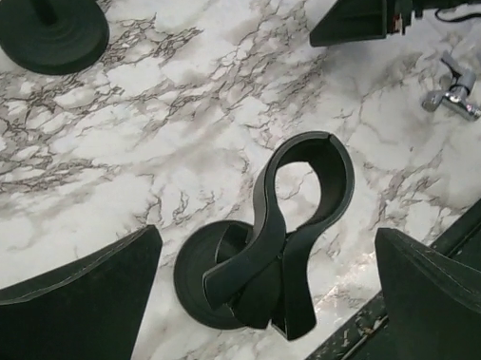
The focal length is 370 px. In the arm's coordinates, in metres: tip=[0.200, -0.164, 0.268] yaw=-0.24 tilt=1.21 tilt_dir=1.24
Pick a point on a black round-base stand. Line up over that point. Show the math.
Black round-base stand: at (58, 37)
Spot straight below the gripper: (263, 244)
Error right in the image ≈ -0.185 m
Error up in the image ≈ 0.248 m
Image right, in the arm's axes = (cos(yaw), sin(yaw)) = (cos(-0.24), sin(-0.24)) = (0.971, -0.238)
Image up, in the arm's axes = (-sin(yaw), cos(yaw)) = (0.238, 0.971)
Move = error right × image right + error up × image up = -0.185 × (0.971, -0.238) + 0.248 × (0.238, 0.971) = (-0.121, 0.285) m
Goal = tip + move = (0.200, -0.164) + (-0.121, 0.285) = (0.079, 0.121) m
Distance to move = √((-0.121)² + 0.285²) = 0.310 m
Already lined up (within 0.02 m)? 0.310 ≥ 0.02, so no
